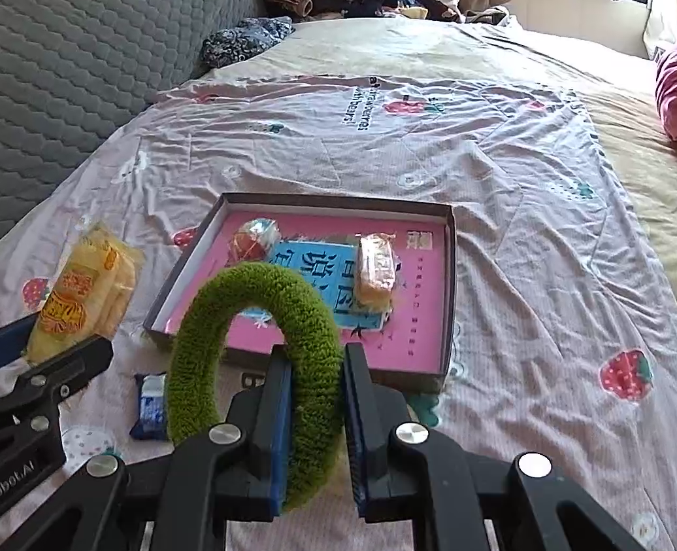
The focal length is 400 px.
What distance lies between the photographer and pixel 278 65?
3.388ft

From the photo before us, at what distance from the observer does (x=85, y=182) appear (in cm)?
62.9

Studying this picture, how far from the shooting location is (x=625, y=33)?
6.059 ft

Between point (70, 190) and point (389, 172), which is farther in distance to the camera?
point (70, 190)

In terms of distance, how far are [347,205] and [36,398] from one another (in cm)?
43.3

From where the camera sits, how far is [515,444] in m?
0.295

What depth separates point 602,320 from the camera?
0.366 meters

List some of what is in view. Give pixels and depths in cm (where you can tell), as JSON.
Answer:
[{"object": "blue packet", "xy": [151, 404], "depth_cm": 33.3}, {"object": "small orange packet", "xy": [376, 270], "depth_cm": 41.3}, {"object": "green fuzzy ring", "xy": [259, 372]}, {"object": "red-wrapped sweet", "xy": [252, 241], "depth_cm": 43.3}, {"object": "dark shallow box", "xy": [445, 293]}, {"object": "strawberry-print sheet", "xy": [520, 188], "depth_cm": 51.8}]

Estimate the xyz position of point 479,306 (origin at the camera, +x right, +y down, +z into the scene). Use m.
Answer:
(0.148, 0.034, 0.404)

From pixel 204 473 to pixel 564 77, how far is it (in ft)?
3.861

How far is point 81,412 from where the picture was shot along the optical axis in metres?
0.338

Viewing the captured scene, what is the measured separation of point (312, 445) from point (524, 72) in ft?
3.574

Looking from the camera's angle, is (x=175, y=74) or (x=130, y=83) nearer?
(x=130, y=83)

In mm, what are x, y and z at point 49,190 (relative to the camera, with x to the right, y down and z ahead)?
(-620, -174, 686)

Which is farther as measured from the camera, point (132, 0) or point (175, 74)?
point (175, 74)

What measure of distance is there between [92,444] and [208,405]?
0.965ft

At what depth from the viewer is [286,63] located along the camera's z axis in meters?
1.024

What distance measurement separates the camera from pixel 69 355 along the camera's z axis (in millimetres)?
145
